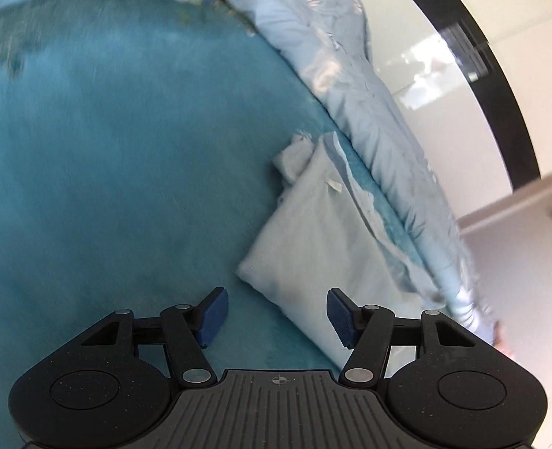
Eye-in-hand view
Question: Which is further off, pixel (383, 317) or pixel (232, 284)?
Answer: pixel (232, 284)

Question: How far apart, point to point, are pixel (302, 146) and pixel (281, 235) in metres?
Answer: 0.121m

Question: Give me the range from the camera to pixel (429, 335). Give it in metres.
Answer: 0.073m

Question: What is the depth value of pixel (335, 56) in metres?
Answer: 0.449m

